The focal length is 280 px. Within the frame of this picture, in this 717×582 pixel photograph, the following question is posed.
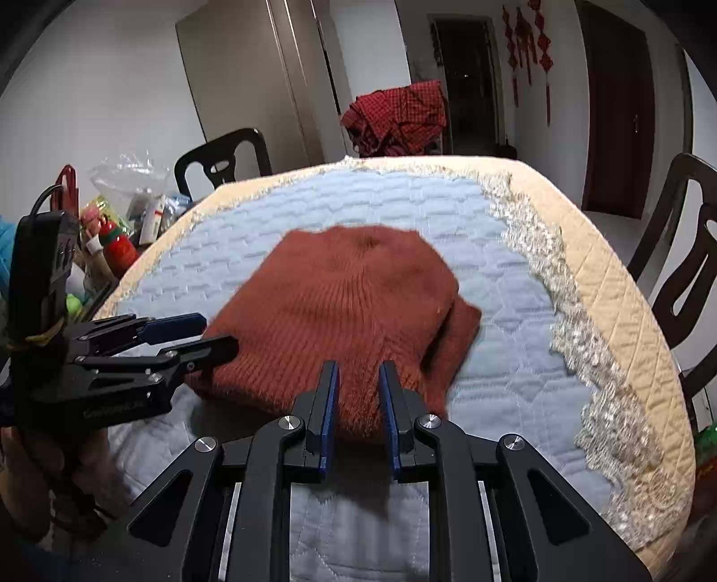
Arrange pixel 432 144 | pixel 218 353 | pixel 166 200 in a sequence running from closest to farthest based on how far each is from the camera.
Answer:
pixel 218 353, pixel 166 200, pixel 432 144

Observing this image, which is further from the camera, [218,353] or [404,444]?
[218,353]

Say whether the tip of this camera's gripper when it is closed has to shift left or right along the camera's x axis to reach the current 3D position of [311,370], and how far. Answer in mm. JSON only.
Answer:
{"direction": "left", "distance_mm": 26}

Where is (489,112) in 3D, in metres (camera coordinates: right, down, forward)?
(1.632, -2.318, 2.529)

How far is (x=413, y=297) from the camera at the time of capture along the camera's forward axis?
0.18 m

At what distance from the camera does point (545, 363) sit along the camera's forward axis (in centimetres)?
15.7

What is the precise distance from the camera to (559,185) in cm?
181.5

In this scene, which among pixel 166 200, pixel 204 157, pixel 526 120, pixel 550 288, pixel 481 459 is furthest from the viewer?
pixel 526 120

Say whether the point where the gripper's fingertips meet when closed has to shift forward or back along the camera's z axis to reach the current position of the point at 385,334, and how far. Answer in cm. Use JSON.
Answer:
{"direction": "forward", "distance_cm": 2.5}

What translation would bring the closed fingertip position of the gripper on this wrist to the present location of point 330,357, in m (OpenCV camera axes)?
(-0.016, -0.005, 0.022)

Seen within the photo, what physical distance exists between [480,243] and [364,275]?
6.06 inches

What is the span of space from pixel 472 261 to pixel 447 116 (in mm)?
1023

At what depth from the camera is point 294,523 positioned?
11.3cm

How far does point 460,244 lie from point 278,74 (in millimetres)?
1175

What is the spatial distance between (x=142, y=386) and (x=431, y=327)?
0.16 m

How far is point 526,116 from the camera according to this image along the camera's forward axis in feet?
6.67

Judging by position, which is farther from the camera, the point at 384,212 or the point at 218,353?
the point at 384,212

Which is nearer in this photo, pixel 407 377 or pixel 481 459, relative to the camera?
pixel 481 459

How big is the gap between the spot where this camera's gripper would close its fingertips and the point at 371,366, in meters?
0.01

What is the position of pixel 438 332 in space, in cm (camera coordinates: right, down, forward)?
(5.1, 2.1, 16.9)

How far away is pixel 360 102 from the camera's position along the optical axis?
0.97m

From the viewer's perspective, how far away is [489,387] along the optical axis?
15.7 centimetres

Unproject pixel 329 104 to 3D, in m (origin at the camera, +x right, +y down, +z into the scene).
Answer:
(-0.142, -1.001, 1.143)

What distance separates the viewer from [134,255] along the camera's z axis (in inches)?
18.96

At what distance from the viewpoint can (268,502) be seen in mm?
48

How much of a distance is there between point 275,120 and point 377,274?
1.21 metres

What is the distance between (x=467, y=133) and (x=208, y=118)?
2.96 meters
